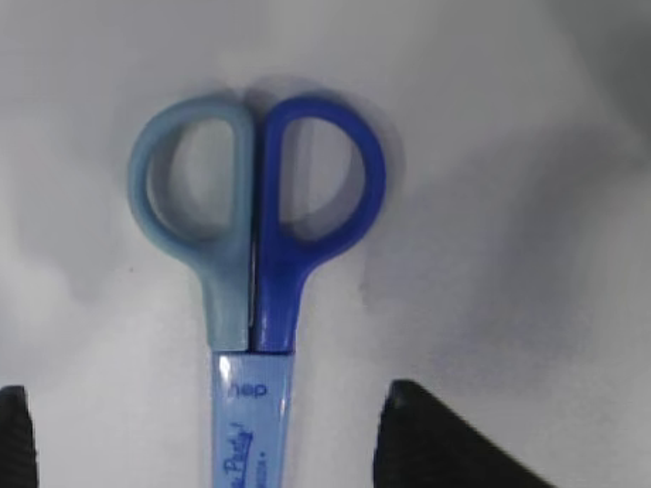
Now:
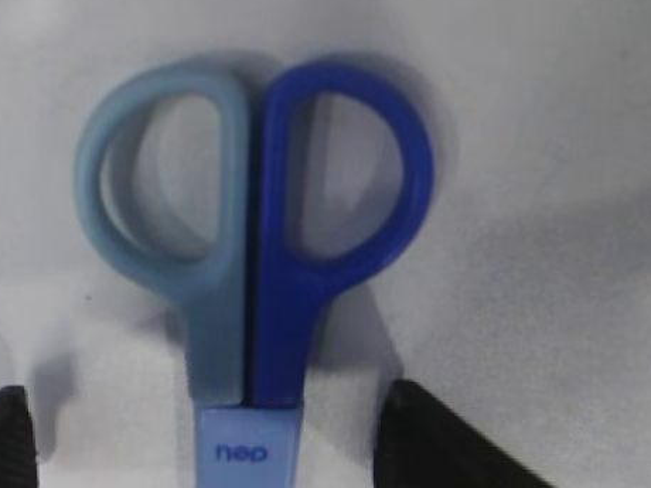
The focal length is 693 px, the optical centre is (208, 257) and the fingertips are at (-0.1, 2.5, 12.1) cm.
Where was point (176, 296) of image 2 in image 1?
[199, 266]
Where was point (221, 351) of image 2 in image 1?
[232, 308]
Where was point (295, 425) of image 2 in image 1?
[288, 368]
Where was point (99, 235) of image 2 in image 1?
[145, 221]
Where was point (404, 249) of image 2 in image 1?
[365, 232]
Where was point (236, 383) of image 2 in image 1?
[244, 334]
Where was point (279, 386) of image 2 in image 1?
[276, 337]
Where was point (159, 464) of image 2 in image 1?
[183, 403]
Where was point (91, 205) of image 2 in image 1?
[139, 199]
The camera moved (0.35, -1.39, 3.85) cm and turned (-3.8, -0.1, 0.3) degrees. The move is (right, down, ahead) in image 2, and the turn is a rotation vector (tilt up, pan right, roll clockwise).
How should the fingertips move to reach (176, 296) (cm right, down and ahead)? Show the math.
Match in image 1: (199, 266)
Lens distortion: small
Corrected for the turn = (199, 266) rotated by (3.8, 0.1, -0.3) degrees = (200, 220)
Parallax in y = 220 - 296 = -76 px
Pixels from centre = 220 - 257 = -37 px
Depth = (focal length * move down - pixels from centre * move ahead) / parallax = (693 * (-1.39) - (-37) * 3.85) / (-76) = (-963.27 - (-142.45)) / (-76) = -820.82 / (-76) = 10.8 cm
Right of the camera = (x - centre x) * depth / focal length = (176 - 208) * 10.8 / 693 = -0.5 cm
Down from the camera = (y - centre y) * depth / focal length = (296 - 257) * 10.8 / 693 = 0.6 cm
From the fingertips = (right, down, depth) - fingertips = (-0.5, 0.6, 10.8) - (-0.1, 2.5, 12.1) = (-0.4, -1.9, -1.3) cm
Between the fingers? no
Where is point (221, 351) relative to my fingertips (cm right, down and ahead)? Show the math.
Match in image 1: (232, 308)
Lens distortion: small
Corrected for the turn = (232, 308) rotated by (3.8, 0.1, -0.3) degrees = (233, 262)
Parallax in y = 262 - 351 = -89 px
Pixels from centre = 262 - 257 = 5 px
Depth = (focal length * move down - pixels from centre * move ahead) / parallax = (693 * (-1.39) - 5 * 3.85) / (-89) = (-963.27 - 19.25) / (-89) = -982.52 / (-89) = 11.0 cm
Right of the camera = (x - centre x) * depth / focal length = (221 - 208) * 11.0 / 693 = 0.2 cm
Down from the camera = (y - centre y) * depth / focal length = (351 - 257) * 11.0 / 693 = 1.5 cm
From the fingertips = (right, down, depth) - fingertips = (0.2, 1.5, 11.0) - (-0.1, 2.5, 12.1) = (0.3, -1.0, -1.1) cm
Between the fingers? maybe
